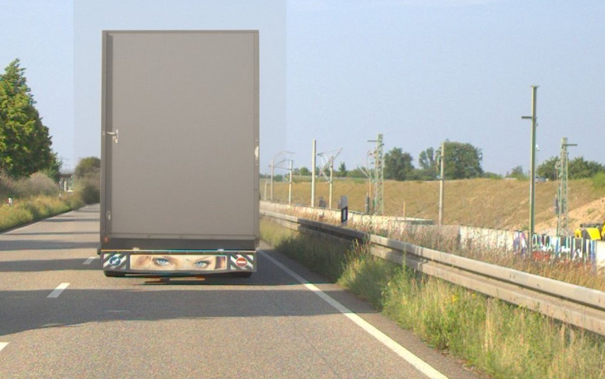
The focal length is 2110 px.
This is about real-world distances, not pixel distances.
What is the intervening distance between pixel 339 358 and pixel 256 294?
10.2 meters

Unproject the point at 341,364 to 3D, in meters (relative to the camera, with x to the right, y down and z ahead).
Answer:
(0.33, 1.48, 17.97)

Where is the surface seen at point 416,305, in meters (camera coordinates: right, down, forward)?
(1.30, 1.32, 24.32)

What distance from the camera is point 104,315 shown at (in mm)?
24124

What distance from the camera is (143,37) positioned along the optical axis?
30.4 meters

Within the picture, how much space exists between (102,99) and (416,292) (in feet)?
26.1

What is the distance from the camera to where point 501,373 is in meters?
17.2

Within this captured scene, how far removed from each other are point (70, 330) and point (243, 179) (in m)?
9.21

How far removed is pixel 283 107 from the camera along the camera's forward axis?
1201 inches

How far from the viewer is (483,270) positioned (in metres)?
22.3

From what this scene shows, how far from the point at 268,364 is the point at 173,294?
1089cm

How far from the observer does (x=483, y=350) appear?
18526 mm

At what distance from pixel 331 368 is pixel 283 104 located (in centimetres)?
1296

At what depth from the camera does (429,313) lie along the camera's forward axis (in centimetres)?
2308

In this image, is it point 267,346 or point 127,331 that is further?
point 127,331

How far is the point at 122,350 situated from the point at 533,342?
4.37 m

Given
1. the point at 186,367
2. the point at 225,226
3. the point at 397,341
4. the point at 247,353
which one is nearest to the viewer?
the point at 186,367

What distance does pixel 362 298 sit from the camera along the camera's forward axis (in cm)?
2797

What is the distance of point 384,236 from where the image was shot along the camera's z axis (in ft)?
108

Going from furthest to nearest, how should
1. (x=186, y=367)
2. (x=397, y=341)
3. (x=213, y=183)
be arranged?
(x=213, y=183) > (x=397, y=341) > (x=186, y=367)

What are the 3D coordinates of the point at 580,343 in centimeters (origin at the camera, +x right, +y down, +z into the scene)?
(216, 119, 1653)

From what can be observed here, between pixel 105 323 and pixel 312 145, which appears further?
pixel 312 145

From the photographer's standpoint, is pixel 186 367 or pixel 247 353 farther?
pixel 247 353
